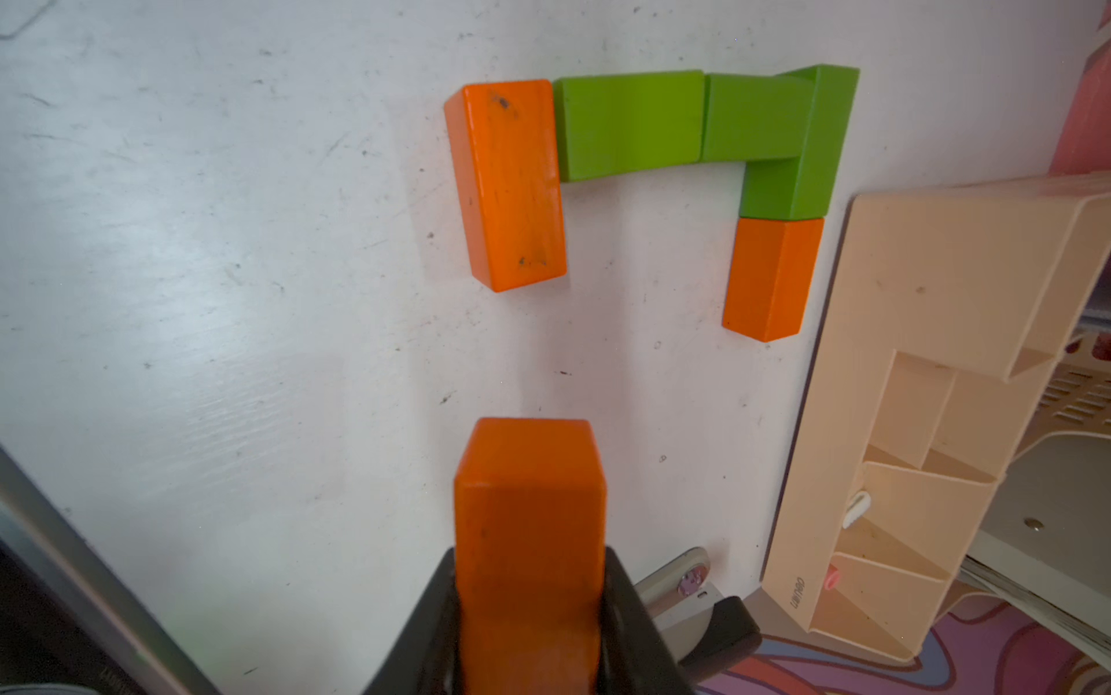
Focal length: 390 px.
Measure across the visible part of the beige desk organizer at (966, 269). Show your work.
Actual size ≈ 34.0 cm
Edge pixels: (873, 651), (993, 183)
Apparent size = √((993 - 873)² + (651 - 183)²) = 483 px
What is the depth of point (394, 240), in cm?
14.7
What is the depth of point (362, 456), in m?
0.167
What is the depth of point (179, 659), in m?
0.167
